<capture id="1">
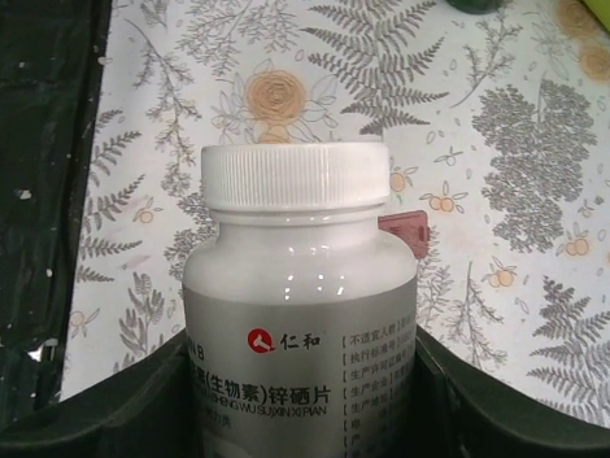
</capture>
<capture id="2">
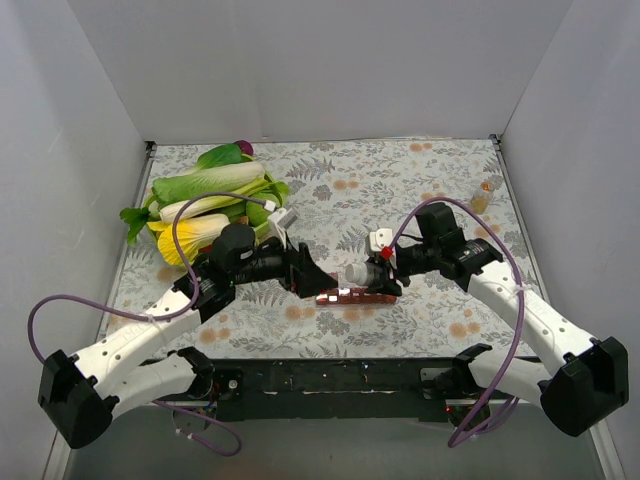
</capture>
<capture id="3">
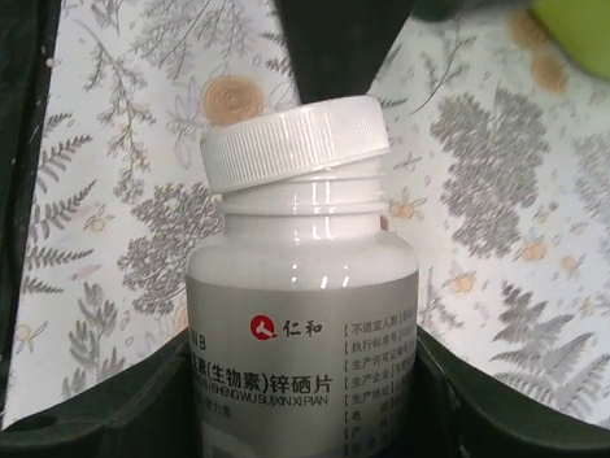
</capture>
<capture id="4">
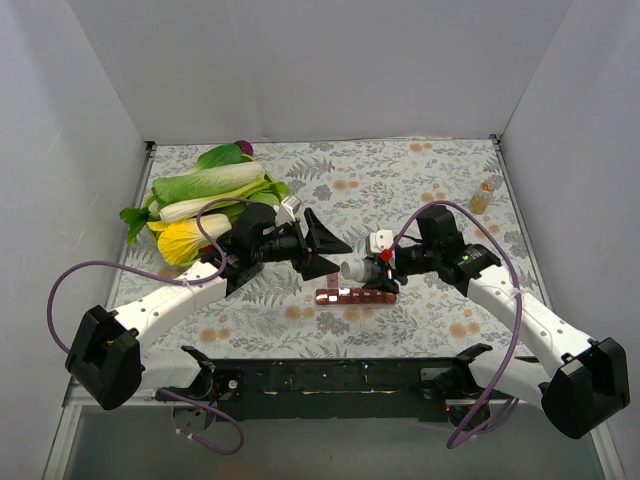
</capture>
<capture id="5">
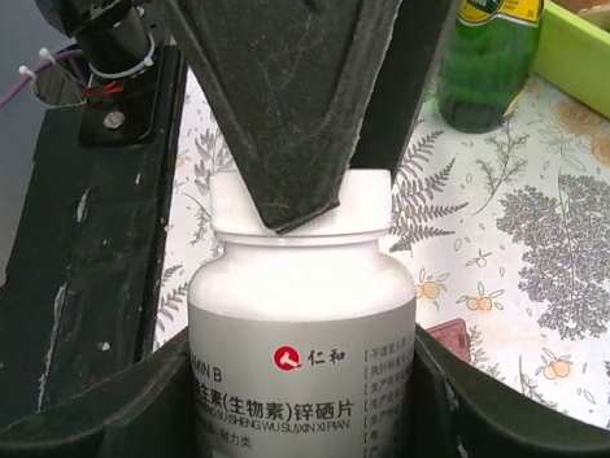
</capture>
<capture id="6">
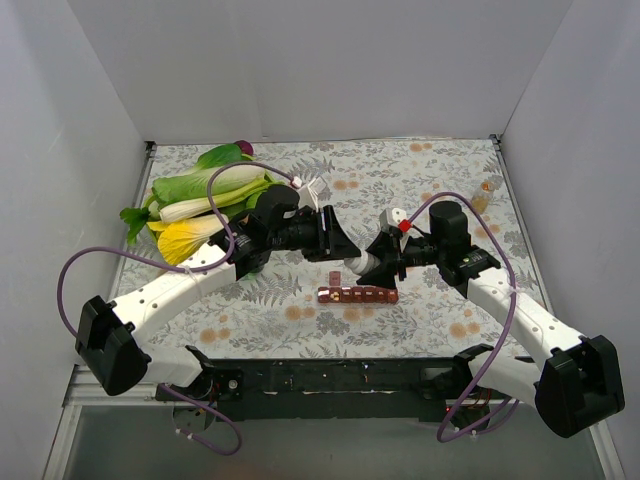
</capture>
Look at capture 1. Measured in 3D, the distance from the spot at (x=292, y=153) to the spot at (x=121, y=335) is 24.5 centimeters.
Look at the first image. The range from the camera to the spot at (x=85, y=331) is 29.6 centimeters.
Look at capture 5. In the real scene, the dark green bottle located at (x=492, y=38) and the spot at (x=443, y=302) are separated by 17.7 centimeters, point to point.
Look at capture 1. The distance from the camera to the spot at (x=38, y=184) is 32.0 centimeters.
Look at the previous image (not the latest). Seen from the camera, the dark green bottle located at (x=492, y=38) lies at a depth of 33.9 centimeters.
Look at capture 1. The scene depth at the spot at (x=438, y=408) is 9.4 centimeters.
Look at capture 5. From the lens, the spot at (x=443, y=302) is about 34.2 centimeters away.
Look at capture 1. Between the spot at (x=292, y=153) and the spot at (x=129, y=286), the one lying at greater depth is the spot at (x=129, y=286).
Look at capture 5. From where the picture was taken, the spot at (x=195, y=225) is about 40.3 centimeters away.
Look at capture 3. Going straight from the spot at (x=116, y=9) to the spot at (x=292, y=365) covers 32.9 centimeters.
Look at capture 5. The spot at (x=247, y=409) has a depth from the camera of 9.5 centimeters.
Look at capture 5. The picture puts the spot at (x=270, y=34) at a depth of 8.5 centimeters.
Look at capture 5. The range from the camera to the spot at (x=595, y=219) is 36.0 centimeters.
